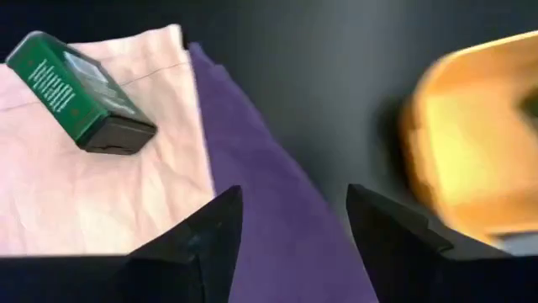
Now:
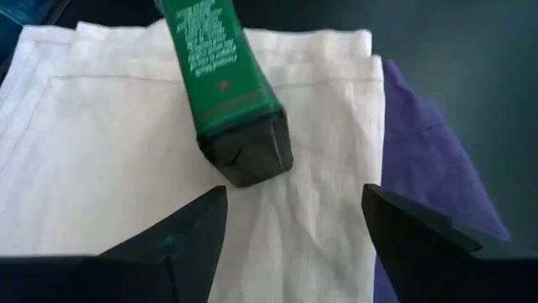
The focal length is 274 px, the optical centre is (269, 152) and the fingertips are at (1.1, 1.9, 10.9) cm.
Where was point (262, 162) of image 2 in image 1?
[130, 143]
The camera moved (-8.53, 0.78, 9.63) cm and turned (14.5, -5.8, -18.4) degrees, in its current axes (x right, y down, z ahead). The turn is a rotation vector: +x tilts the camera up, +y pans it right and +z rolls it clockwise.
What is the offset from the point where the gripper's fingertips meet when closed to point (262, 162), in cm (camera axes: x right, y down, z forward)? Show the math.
In image 1: (130, 143)
Lens distortion: small
With the camera's turn undone = (130, 143) rotated by (-14.5, 5.8, 18.4) degrees = (161, 173)
Shift in x = 161 - 262 = -101 px
Pixels from centre = 161 - 269 = -108 px
Depth = (focal length * move right - pixels from centre * move ahead) / shift = (274 * (-8.53) - (-108) * 9.63) / (-101) = (-2337.22 - (-1040.04)) / (-101) = -1297.18 / (-101) = 12.8 cm
Right of the camera = (x - centre x) * depth / focal length = (262 - 269) * 12.8 / 274 = -0.3 cm
Down from the camera = (y - centre y) * depth / focal length = (162 - 152) * 12.8 / 274 = 0.5 cm
From the fingertips = (right, down, depth) - fingertips = (-0.3, 0.5, 12.8) - (1.1, 1.9, 10.9) = (-1.4, -1.4, 1.9) cm
Between the fingers? no
